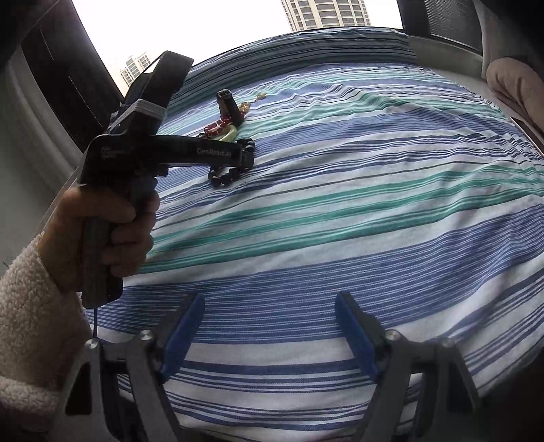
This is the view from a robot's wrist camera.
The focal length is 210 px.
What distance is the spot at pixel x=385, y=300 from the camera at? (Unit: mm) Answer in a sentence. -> Looking through the camera, the spot at pixel x=385, y=300 is about 113 millimetres away.
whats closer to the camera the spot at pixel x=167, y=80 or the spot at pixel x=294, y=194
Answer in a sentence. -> Of the spot at pixel x=167, y=80 and the spot at pixel x=294, y=194, the lower depth value goes to the spot at pixel x=167, y=80.
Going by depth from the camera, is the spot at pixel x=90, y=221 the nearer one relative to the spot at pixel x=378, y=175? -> Yes
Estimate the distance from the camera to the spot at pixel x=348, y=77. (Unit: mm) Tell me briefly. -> The spot at pixel x=348, y=77 sits 361 millimetres from the camera.
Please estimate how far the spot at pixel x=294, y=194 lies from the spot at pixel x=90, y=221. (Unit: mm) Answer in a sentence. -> The vector from the spot at pixel x=294, y=194 to the spot at pixel x=90, y=221 has a length of 173 millimetres.
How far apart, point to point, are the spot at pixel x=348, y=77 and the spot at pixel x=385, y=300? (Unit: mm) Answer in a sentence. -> The segment joining the spot at pixel x=348, y=77 and the spot at pixel x=385, y=300 has a length of 493 millimetres.
